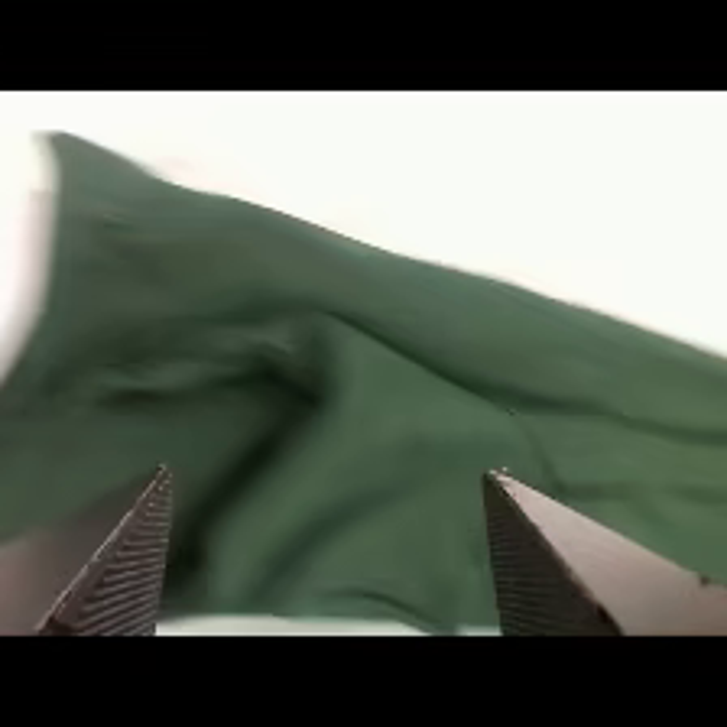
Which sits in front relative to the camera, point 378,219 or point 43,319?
point 43,319
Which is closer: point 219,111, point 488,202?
point 219,111
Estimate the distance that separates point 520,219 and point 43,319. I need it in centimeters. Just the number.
22.3
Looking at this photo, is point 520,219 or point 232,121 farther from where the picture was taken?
point 520,219
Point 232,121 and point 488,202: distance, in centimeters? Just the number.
12.7
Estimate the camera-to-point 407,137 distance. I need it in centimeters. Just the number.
35.2
